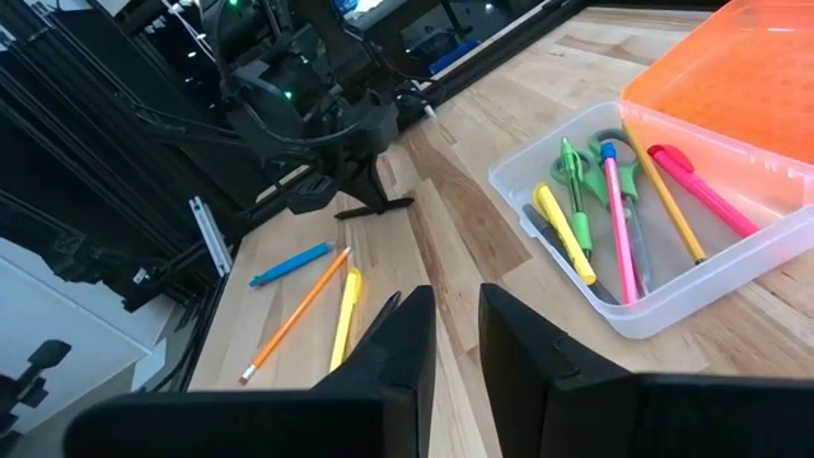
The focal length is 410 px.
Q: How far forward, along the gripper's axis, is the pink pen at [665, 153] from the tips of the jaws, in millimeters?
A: around 214 mm
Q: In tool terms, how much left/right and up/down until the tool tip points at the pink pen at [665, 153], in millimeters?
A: right: 179 mm, up: 2 mm
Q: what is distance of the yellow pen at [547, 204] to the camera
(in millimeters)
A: around 338 mm
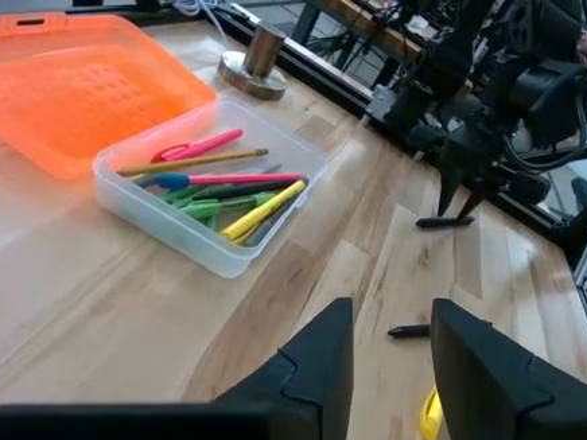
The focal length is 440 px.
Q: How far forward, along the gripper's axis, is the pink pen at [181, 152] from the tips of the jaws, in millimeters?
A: around 298 mm
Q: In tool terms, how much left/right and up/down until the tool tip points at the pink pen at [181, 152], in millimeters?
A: left: 170 mm, up: 1 mm
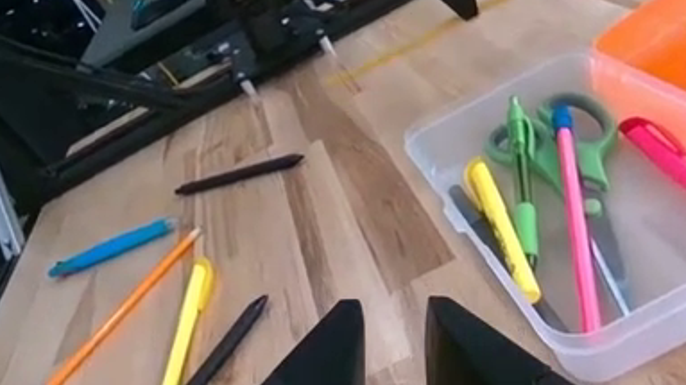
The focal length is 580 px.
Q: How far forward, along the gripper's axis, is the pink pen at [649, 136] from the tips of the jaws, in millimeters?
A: around 214 mm
